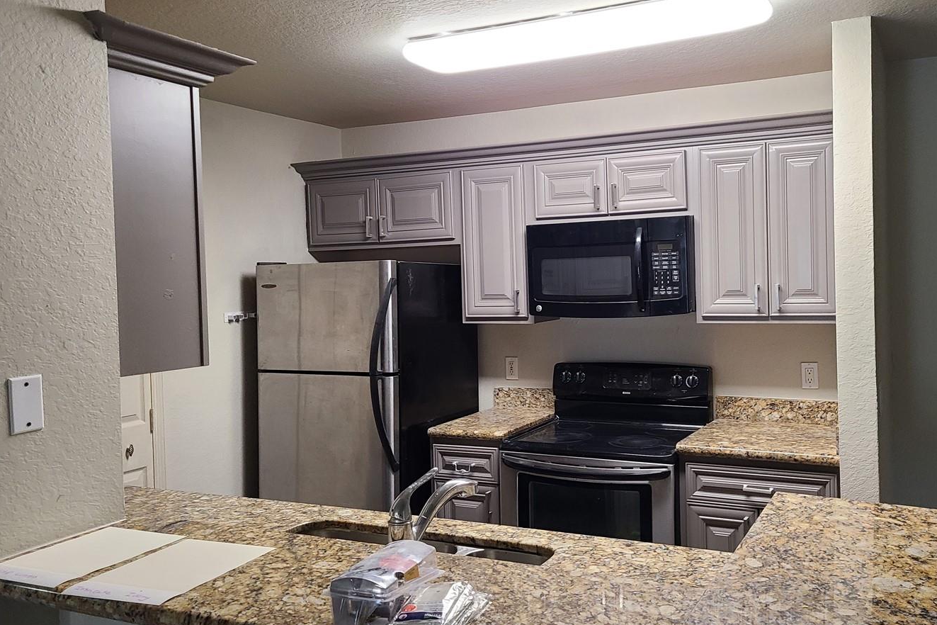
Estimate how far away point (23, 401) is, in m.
1.759
